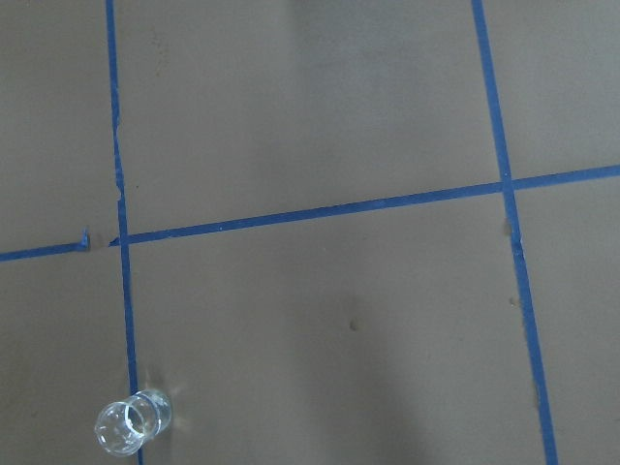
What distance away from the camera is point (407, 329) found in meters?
0.436

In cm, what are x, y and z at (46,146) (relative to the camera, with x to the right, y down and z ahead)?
(-30.6, -9.8, 51.9)

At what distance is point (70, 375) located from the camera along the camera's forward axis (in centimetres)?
49.0

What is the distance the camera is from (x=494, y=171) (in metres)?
0.435

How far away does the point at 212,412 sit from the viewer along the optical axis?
461 mm

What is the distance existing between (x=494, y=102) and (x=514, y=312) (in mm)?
205

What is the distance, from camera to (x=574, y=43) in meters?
0.432

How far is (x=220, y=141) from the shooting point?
0.484 meters

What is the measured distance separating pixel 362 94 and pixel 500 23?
15.1cm

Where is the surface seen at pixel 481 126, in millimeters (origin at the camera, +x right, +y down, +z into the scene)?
(168, -103, 440)

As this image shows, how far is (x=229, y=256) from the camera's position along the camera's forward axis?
0.471m

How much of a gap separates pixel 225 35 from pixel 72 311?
349mm

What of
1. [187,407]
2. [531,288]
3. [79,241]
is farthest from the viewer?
[79,241]

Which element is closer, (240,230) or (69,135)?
(240,230)

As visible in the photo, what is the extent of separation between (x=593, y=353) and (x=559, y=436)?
82 mm

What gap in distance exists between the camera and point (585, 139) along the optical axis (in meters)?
0.424

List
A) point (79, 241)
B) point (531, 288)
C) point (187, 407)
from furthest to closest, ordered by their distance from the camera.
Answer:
point (79, 241)
point (187, 407)
point (531, 288)

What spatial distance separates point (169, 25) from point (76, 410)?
0.438m

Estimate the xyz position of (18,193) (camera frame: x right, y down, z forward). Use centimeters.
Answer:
(-34.0, -4.4, 52.0)

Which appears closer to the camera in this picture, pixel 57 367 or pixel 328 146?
pixel 328 146

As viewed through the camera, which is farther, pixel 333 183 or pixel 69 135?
pixel 69 135

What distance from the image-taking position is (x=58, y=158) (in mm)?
515

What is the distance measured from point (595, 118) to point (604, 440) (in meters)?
0.296
